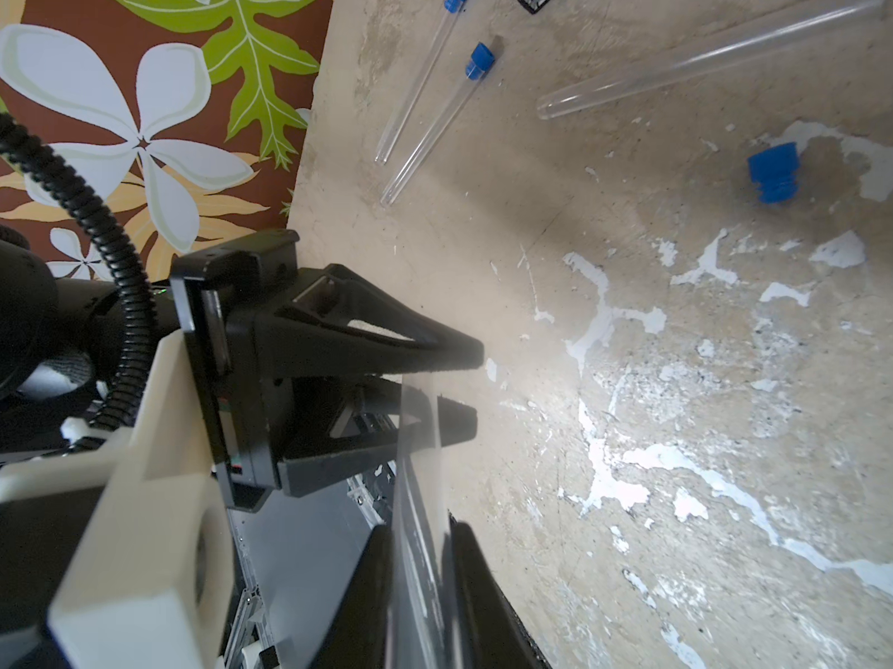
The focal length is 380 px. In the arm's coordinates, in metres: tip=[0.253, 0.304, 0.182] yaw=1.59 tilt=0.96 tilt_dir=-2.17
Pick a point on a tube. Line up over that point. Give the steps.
Tube: at (481, 61)
Where the gripper would land: (419, 547)
Offset right in the picture ≈ -0.107 m (measured parallel to the ground, though from here the point appears right of the landing spot)
Offset up in the picture ≈ 0.250 m
Picture right, in the arm's axes = (cos(yaw), sin(yaw)) = (cos(1.59), sin(1.59)) = (-0.019, 1.000)
Picture up, in the arm's axes = (-sin(yaw), cos(yaw)) = (-1.000, -0.019)
Move = offset right × picture right + offset up × picture up = -0.107 × (-0.019, 1.000) + 0.250 × (-1.000, -0.019) = (-0.248, -0.112) m
Target = tip + move = (0.253, 0.304) + (-0.248, -0.112) = (0.005, 0.192) m
Length of the move = √((-0.248)² + (-0.112)²) = 0.272 m
Lined up already (within 0.02 m)? 0.272 ≥ 0.02, so no
